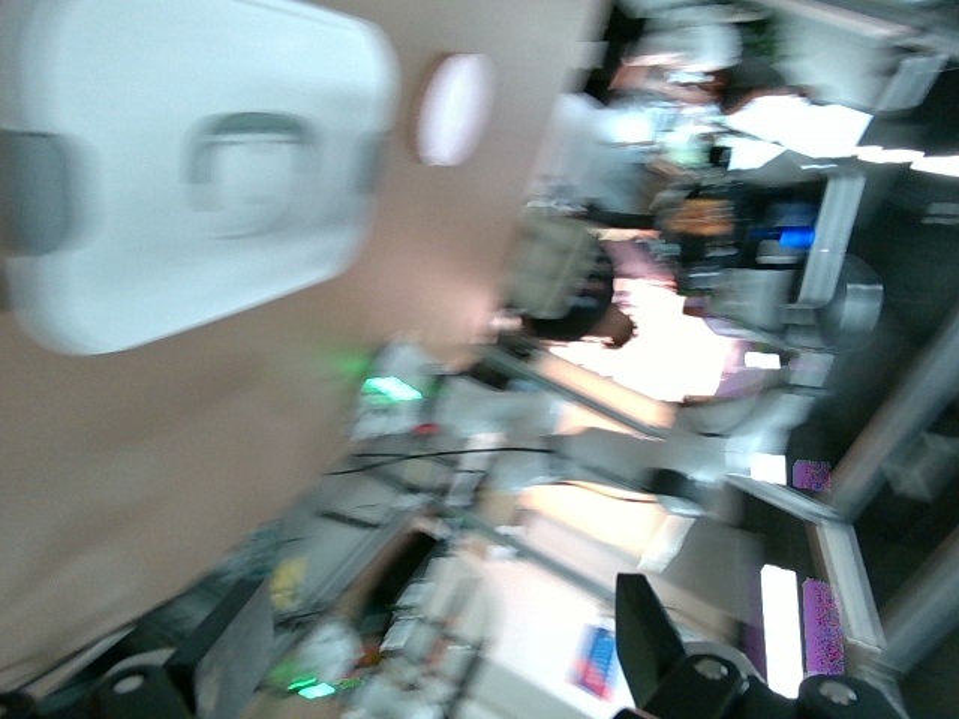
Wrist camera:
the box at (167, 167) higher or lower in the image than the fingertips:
higher
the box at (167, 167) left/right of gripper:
left
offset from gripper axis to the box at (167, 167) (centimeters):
left by 19.0, then up by 17.0
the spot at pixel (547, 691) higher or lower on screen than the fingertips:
lower
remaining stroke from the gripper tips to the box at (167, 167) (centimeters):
21.5
